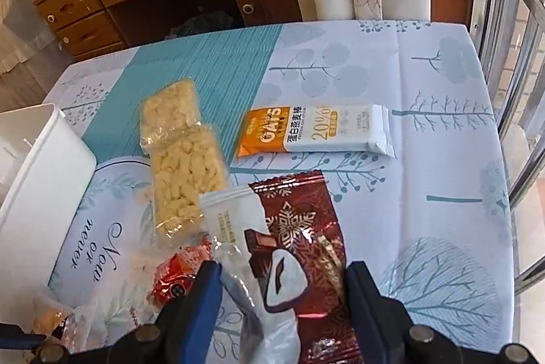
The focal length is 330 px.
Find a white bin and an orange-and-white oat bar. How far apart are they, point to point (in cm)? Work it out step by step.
White bin: at (31, 200), depth: about 24.1 cm
Orange-and-white oat bar: at (315, 131), depth: about 25.6 cm
Gap across the image: about 26.0 cm
Depth gap = 25.6 - 24.1 = 1.5 cm
Distance = sqrt(gap across the image^2 + depth gap^2) = sqrt(26.0^2 + 1.5^2) = 26.0 cm
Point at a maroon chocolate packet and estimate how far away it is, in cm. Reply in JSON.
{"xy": [304, 270], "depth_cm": 11.6}
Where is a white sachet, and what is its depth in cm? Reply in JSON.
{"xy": [236, 238], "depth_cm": 12.7}
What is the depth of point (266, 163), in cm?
27.7
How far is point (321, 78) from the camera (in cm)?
31.5
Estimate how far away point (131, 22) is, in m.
1.087
